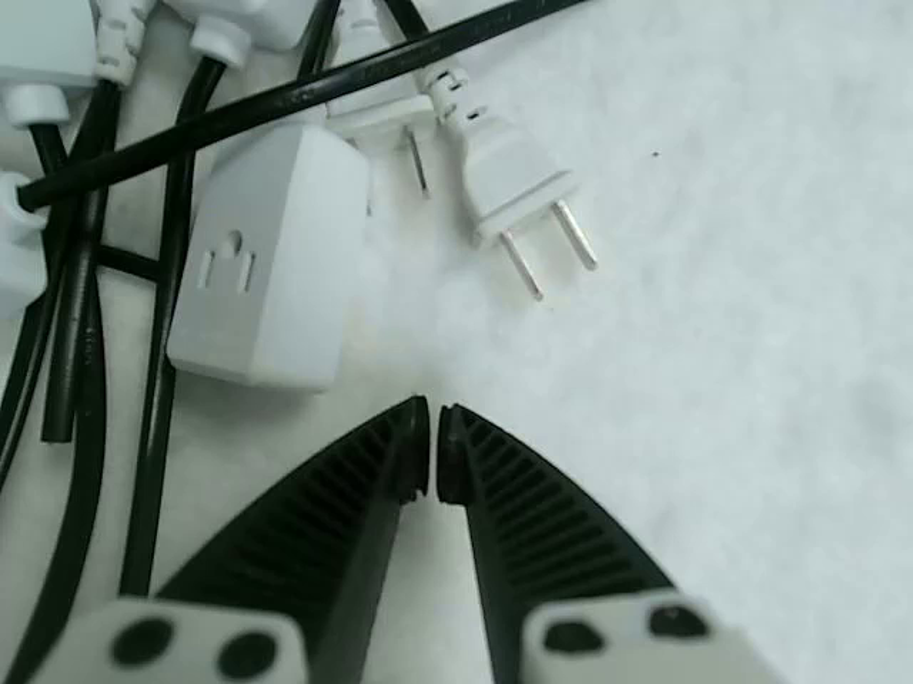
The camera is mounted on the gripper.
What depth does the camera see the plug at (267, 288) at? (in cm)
11.0
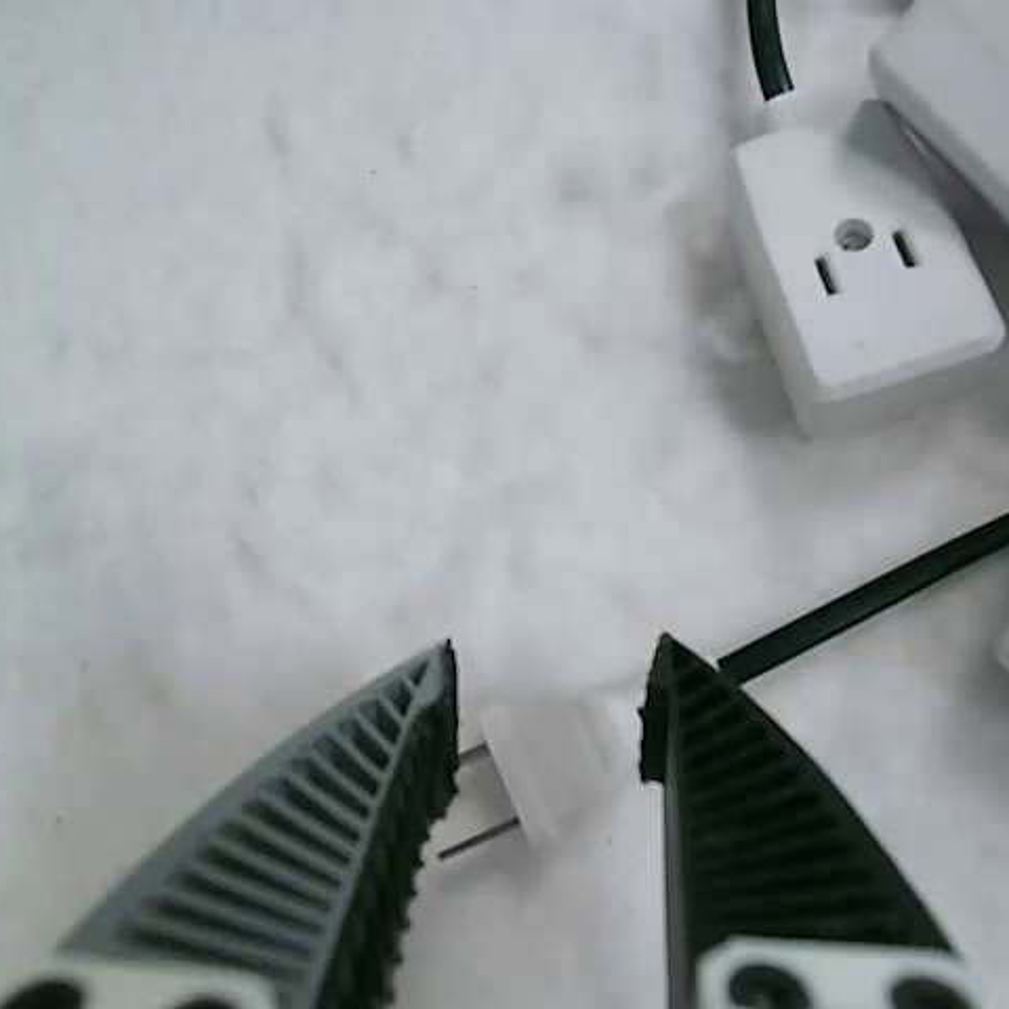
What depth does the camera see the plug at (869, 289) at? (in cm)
13.3
